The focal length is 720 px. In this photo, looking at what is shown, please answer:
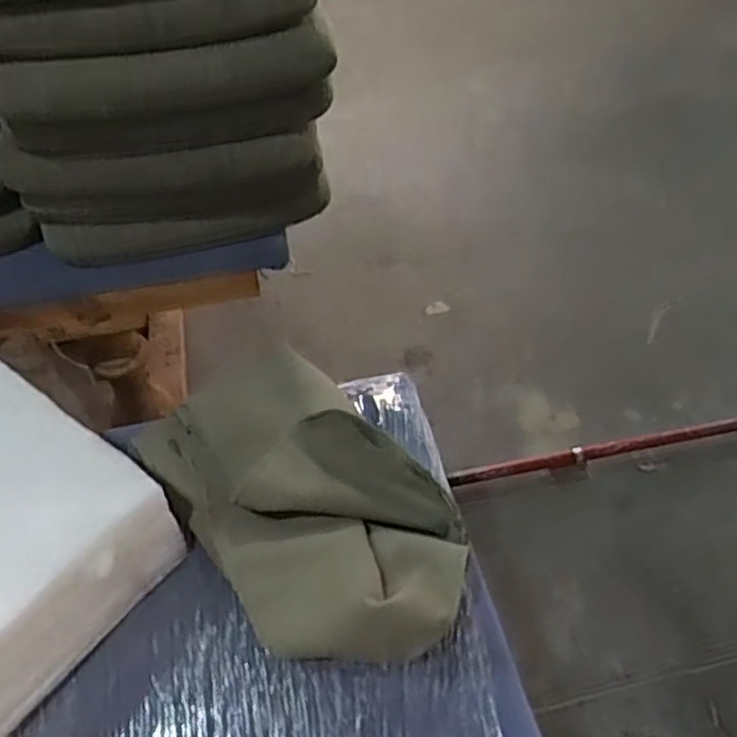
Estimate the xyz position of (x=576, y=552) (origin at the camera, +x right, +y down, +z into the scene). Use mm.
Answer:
(473, 418, 1642)

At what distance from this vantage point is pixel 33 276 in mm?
1112

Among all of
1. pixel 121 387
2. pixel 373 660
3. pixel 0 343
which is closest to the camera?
pixel 373 660

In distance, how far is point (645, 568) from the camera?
1592 millimetres

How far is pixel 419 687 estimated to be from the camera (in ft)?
2.594

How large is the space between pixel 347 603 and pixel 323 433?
209 mm

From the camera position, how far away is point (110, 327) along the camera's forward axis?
121.1cm

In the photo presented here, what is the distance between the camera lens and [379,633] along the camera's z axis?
777 mm

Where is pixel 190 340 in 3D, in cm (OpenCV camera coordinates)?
(-47.8, -7.5, 193.5)

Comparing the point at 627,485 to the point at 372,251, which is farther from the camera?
the point at 372,251

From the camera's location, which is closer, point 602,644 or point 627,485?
point 602,644

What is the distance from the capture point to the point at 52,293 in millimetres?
1130

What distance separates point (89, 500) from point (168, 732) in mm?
264

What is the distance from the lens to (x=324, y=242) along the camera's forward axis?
7.366 feet

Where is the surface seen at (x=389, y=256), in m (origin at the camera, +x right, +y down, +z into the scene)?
(0.065, -0.340, 2.181)

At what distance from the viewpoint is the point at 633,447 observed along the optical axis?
163.3 cm

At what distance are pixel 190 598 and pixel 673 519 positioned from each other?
3.808 ft

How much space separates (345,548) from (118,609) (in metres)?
0.281

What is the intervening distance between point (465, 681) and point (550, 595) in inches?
27.88

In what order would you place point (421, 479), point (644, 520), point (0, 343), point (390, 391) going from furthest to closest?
point (0, 343) > point (644, 520) > point (390, 391) > point (421, 479)

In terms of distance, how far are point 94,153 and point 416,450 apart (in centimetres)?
59.0

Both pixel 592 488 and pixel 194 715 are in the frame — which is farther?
pixel 592 488

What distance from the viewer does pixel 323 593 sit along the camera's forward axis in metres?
0.800
